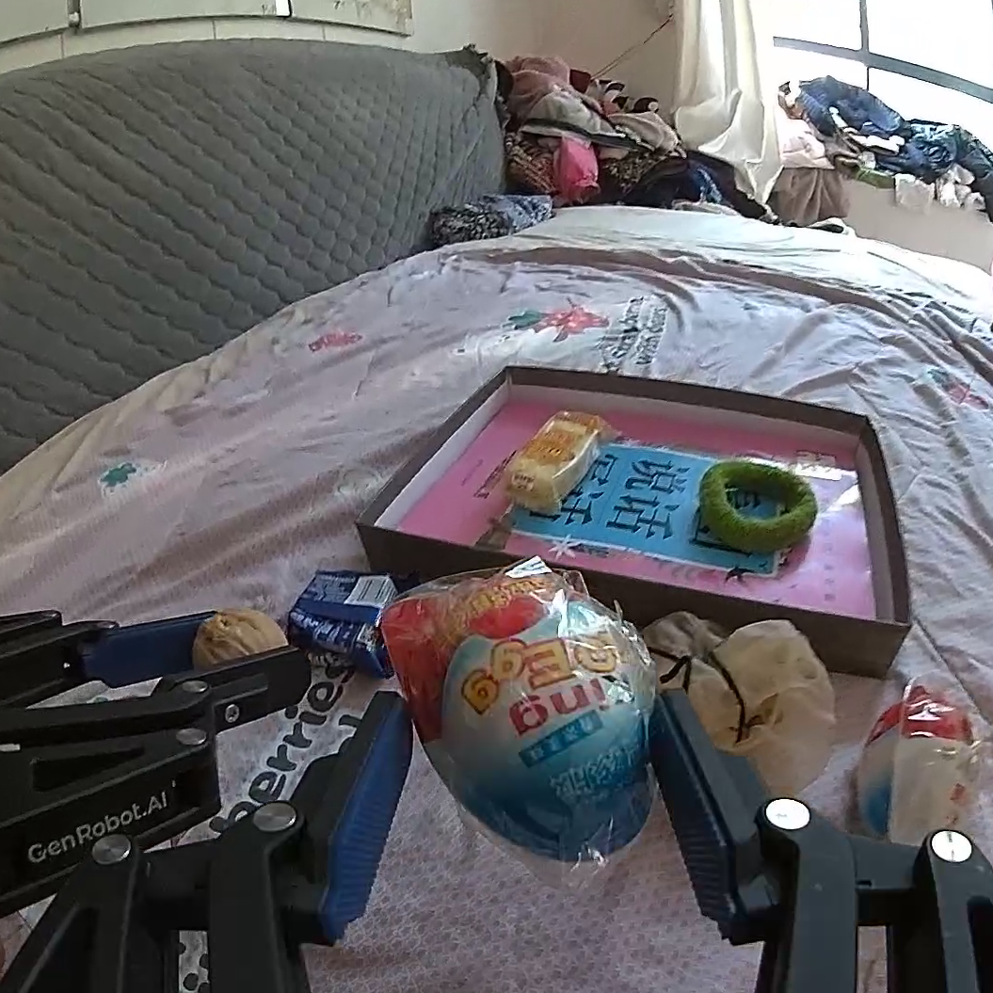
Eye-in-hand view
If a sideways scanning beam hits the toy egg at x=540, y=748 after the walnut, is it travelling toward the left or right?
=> right
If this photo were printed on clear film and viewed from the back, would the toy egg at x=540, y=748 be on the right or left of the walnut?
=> left
